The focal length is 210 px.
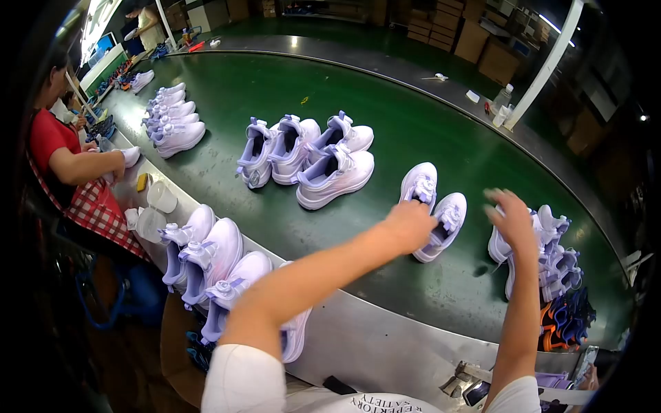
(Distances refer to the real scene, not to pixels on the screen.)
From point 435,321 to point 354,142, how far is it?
19.50 inches

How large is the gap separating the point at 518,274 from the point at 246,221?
0.59 m

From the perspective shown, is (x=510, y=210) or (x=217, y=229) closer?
(x=510, y=210)

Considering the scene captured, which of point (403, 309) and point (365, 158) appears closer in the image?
point (403, 309)

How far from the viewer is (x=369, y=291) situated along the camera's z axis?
0.45 meters

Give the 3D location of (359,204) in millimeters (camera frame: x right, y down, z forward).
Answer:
(58, 12, 561)

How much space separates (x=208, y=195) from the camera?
54.0 cm

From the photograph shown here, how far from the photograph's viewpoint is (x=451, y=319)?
407 millimetres

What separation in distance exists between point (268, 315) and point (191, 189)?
0.55 m

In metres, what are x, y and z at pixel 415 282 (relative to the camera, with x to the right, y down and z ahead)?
(0.190, 0.199, 0.460)

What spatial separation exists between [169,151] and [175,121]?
0.378 ft

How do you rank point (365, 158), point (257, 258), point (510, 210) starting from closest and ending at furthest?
point (510, 210)
point (257, 258)
point (365, 158)

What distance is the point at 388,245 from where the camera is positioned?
26.4 cm

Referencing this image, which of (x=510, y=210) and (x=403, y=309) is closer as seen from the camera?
(x=510, y=210)

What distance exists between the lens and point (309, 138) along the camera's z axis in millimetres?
547

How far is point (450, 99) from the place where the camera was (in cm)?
75.0

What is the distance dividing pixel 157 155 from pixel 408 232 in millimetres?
891

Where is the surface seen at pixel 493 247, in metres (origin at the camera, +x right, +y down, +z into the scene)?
(0.440, 0.134, 0.467)

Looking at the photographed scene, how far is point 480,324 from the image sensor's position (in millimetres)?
391

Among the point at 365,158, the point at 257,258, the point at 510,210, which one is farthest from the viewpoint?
the point at 365,158

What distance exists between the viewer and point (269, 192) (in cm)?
55.4

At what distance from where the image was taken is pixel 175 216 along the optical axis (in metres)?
0.49

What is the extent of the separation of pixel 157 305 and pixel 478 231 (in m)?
1.46
